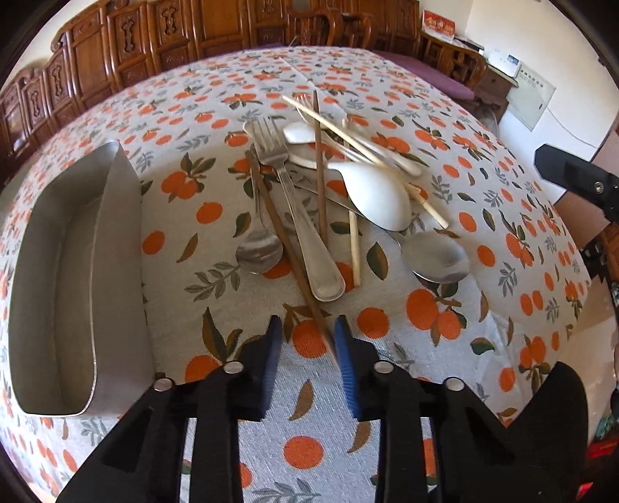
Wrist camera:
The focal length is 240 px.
- Tell me the distance from the viewpoint to pixel (x=135, y=187). Give it in cm.
- 15.7 centimetres
- Tell which is farther away: pixel (x=295, y=331) or pixel (x=272, y=341).
- pixel (x=295, y=331)
- What distance is pixel (x=433, y=213) from the camera at? Give it in cm.
- 16.8 centimetres
